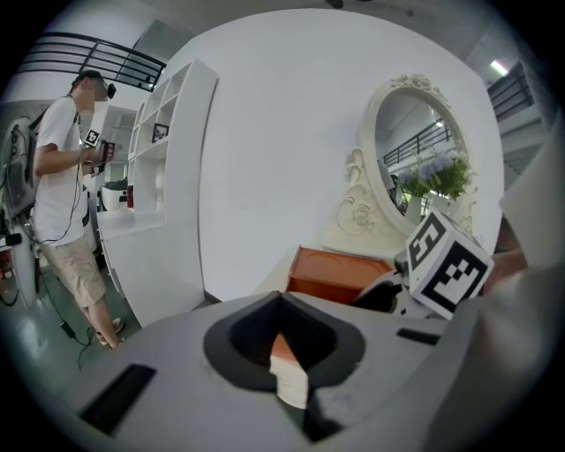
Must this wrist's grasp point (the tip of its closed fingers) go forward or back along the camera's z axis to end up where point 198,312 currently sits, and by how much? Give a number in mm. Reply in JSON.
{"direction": "back", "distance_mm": 44}

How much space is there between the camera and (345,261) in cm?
30.8

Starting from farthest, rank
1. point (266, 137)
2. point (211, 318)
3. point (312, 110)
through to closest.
point (266, 137) → point (312, 110) → point (211, 318)

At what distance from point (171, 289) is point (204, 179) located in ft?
2.56

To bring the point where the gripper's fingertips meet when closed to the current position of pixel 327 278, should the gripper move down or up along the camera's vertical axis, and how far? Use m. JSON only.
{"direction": "down", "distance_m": 0.046}

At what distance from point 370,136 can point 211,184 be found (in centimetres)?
86.6

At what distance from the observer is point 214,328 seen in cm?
5.2

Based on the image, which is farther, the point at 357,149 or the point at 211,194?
the point at 211,194

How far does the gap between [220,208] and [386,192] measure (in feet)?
2.75

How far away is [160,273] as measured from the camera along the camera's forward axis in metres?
0.62

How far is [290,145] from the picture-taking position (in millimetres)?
556

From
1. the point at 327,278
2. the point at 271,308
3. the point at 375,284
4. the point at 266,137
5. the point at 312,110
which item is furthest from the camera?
the point at 266,137

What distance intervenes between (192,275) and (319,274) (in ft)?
3.36

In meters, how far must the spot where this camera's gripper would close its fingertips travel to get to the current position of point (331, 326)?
0.06

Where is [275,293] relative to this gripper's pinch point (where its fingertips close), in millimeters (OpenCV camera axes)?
(-12, 0, -11)

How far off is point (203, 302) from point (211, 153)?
1.20 m

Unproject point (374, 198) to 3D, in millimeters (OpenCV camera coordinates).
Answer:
(328, -99, 405)

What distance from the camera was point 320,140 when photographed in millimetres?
496

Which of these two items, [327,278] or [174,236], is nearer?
[327,278]

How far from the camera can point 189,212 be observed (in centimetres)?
79.7

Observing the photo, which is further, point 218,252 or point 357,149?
point 218,252

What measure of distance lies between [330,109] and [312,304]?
0.68 m

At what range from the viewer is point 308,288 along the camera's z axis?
240mm

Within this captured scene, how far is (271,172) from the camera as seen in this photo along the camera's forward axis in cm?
61.6

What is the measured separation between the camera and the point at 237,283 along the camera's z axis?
0.83 meters

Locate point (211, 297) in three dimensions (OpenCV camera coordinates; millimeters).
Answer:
(-598, 616, 993)

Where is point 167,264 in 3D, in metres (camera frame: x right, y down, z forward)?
(-0.714, 0.238, 0.672)
